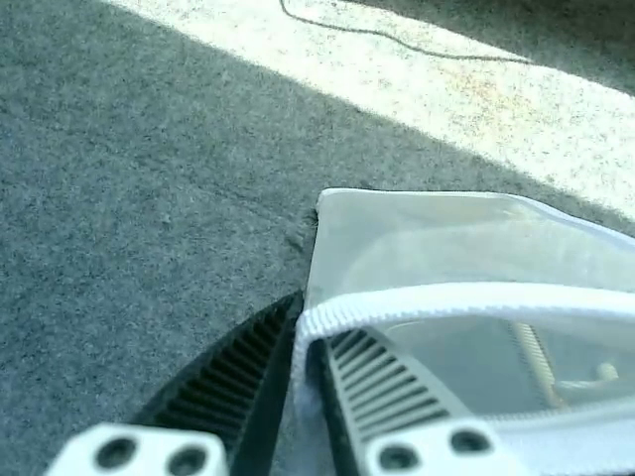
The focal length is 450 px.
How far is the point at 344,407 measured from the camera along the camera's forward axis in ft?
0.291

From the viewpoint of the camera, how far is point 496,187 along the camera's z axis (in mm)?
308

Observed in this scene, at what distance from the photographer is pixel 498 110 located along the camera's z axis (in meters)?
0.321

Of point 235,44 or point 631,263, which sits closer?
point 631,263

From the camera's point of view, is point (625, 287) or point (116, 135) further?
point (116, 135)

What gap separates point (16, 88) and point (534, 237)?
382mm

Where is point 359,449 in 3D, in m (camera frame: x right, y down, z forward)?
(0.007, 0.036, 0.076)

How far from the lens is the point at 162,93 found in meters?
0.325

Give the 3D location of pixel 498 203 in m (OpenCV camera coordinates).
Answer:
(0.123, -0.023, 0.306)

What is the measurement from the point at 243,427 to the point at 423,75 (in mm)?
302

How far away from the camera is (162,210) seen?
1.006 ft

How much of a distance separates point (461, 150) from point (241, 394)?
266mm

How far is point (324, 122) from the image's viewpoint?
1.048 feet

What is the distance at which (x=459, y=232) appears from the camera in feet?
0.990

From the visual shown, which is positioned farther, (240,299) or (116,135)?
(116,135)

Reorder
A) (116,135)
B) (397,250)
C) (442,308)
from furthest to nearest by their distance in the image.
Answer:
(116,135)
(397,250)
(442,308)

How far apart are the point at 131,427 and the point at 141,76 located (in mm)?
308

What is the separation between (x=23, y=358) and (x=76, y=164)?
0.436 feet

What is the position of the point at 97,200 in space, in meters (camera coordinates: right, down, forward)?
(-0.150, -0.026, 0.308)

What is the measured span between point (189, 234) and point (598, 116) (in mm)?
299

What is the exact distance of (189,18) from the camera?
33.9cm

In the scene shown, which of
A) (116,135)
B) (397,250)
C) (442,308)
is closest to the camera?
(442,308)

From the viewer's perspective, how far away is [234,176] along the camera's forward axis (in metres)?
0.311
